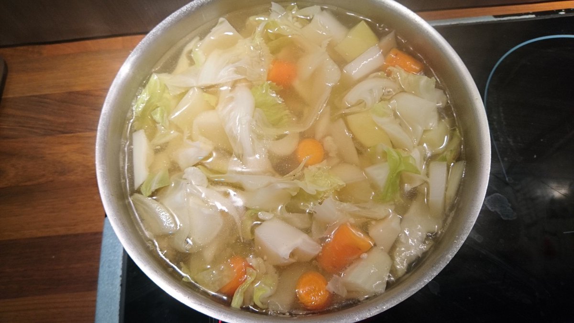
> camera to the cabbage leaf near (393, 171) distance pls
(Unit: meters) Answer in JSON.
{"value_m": 0.28}
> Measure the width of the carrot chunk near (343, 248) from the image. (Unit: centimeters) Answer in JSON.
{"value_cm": 2}
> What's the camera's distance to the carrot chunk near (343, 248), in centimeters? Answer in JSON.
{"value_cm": 28}
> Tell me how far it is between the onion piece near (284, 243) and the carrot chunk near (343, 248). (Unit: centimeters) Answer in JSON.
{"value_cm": 4}
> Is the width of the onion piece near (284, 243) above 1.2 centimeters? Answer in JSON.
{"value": true}
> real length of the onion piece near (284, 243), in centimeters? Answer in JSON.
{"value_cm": 4}
